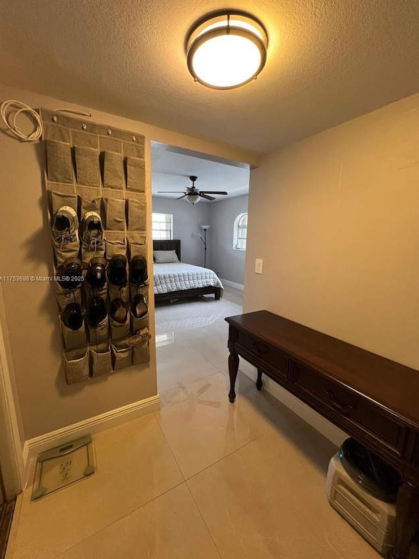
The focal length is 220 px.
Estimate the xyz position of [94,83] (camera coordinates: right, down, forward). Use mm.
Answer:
(-554, -943, 1080)

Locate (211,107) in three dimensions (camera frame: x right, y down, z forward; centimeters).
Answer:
(1, -96, 126)

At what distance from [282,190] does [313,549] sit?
7.07 feet

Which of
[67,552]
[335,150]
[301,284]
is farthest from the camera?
[301,284]

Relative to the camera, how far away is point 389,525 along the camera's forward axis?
3.25 feet

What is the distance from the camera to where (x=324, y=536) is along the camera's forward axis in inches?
42.8

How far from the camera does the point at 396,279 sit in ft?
4.07

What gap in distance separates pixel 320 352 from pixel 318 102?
140 centimetres

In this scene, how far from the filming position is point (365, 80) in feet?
3.38

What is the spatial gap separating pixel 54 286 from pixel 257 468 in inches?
66.5

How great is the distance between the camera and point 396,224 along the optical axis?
1.23 meters

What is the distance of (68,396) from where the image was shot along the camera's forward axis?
1509 mm

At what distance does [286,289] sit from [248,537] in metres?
1.48

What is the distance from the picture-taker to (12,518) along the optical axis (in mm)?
1133

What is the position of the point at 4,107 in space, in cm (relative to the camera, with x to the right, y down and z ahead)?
(-102, -85, 112)

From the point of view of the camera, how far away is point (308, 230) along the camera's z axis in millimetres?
1678

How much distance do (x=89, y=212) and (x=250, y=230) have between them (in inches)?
55.9

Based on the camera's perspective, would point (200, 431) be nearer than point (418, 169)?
No

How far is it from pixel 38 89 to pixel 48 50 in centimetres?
36

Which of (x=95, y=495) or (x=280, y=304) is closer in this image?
(x=95, y=495)

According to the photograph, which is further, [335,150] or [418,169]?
[335,150]

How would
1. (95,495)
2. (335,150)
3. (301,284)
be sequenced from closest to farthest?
(95,495)
(335,150)
(301,284)

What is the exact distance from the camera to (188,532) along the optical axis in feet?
3.58
